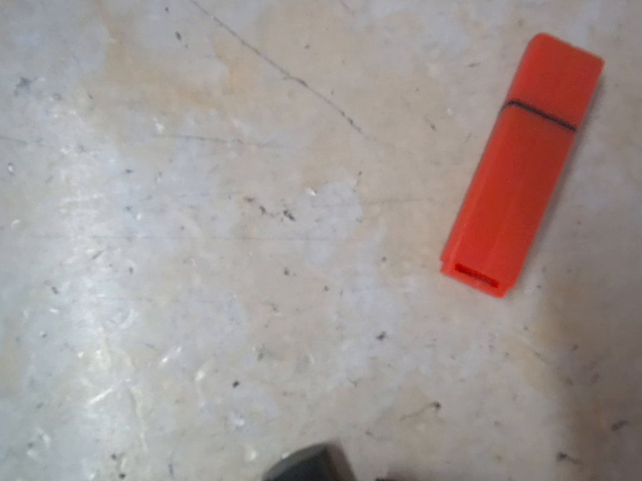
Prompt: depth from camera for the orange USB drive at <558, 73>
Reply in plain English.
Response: In this image, the depth of the orange USB drive at <558, 73> is roughly 93 mm.

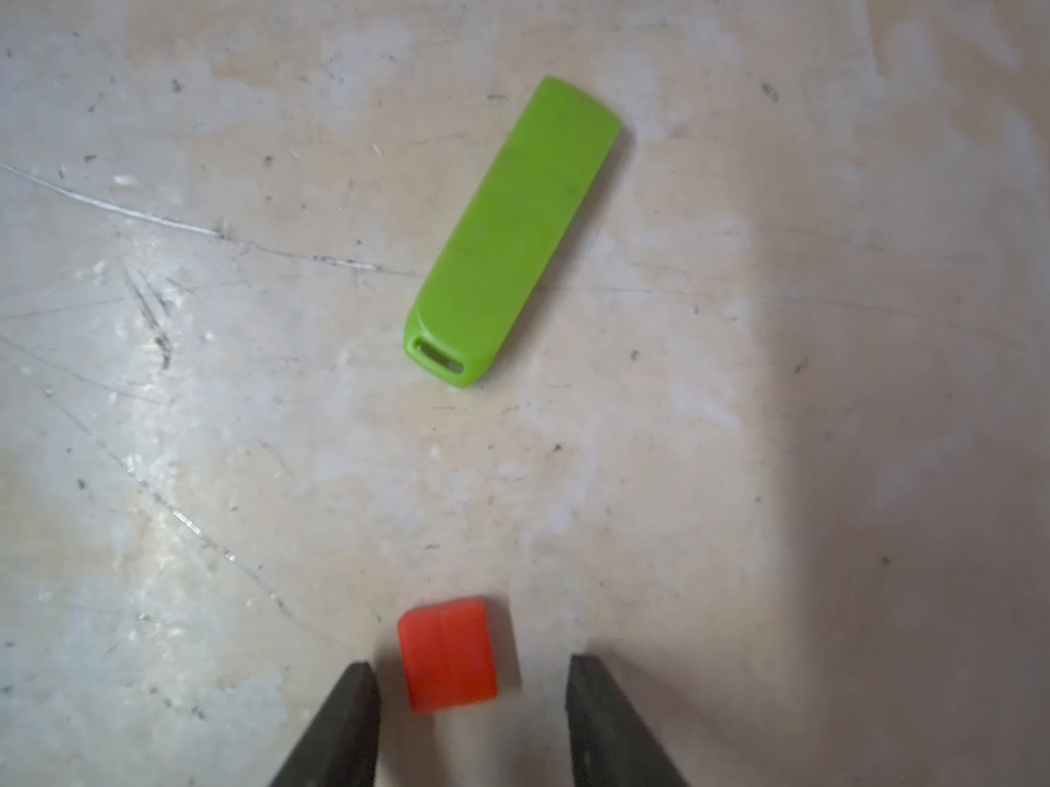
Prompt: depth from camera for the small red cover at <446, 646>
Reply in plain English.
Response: In this image, the depth of the small red cover at <446, 646> is roughly 95 mm.

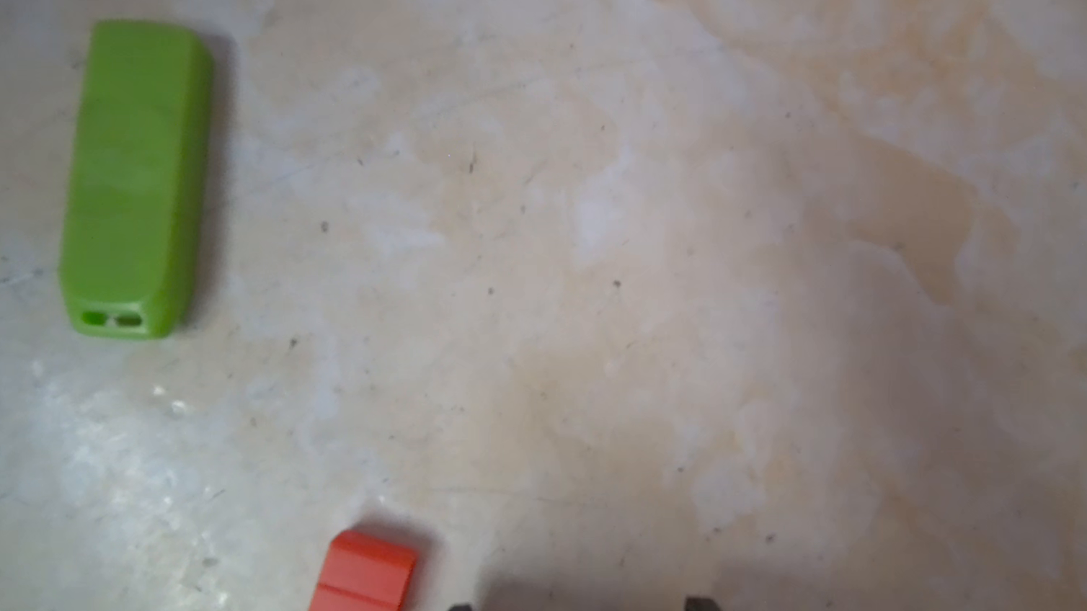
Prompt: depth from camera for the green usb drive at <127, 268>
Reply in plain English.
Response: In this image, the depth of the green usb drive at <127, 268> is roughly 91 mm.

